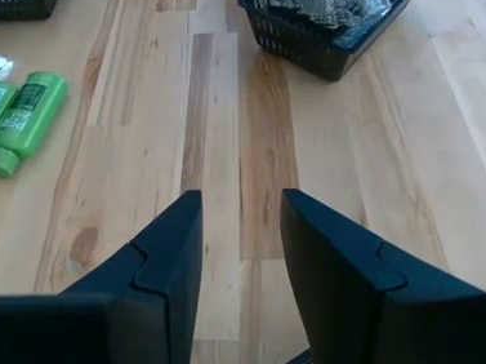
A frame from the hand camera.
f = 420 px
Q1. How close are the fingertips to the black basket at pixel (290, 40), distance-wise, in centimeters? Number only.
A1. 26.6

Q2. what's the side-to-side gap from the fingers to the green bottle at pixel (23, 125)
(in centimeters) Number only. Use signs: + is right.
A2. -15.9

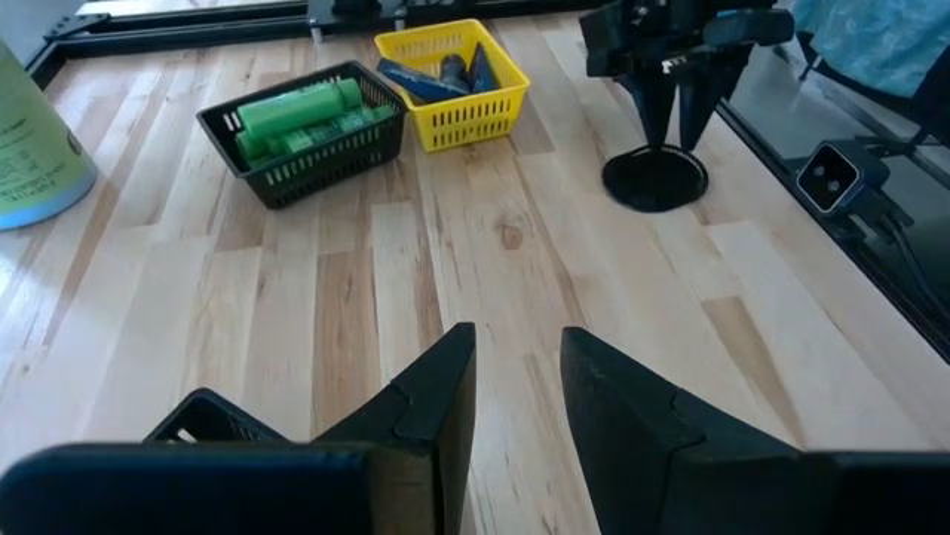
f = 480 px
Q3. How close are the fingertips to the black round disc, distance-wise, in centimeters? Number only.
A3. 36.1

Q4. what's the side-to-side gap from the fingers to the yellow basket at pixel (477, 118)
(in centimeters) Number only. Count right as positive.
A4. -1.2

